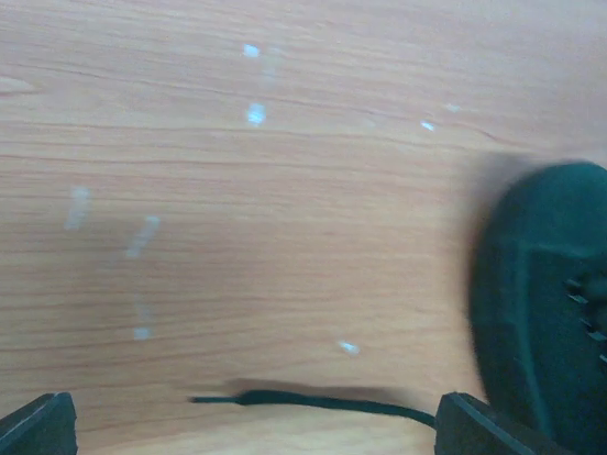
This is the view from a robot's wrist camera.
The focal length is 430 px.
What's the distance from the claw tips to the shoe (inches)? Round it. Just the number.
=> 6
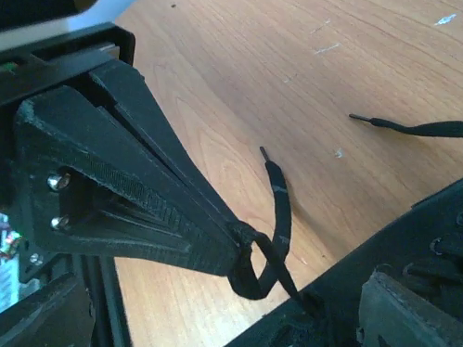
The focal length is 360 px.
What's the distance from the claw tips to the shoe at pixel [434, 322] (inches)? Round it. Just the number.
=> 2
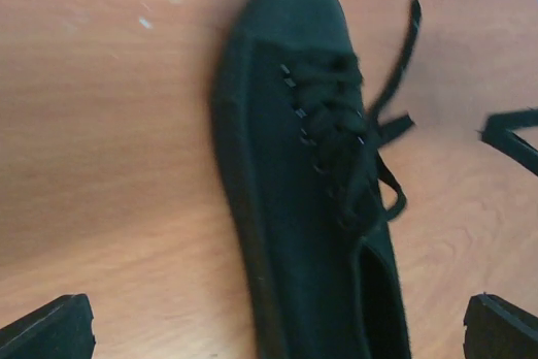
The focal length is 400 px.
What's the distance from the claw tips to the shoe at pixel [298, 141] (inches)? Round it. Just the number.
=> 5
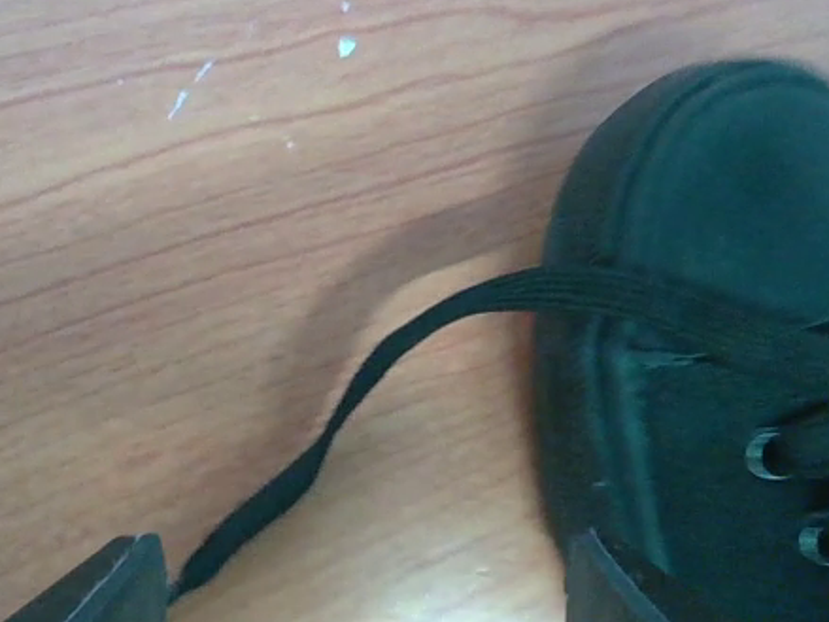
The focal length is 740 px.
What's the distance from the claw tips to the shoe at pixel [737, 180] (inches)? Round it. Just the number.
=> 4
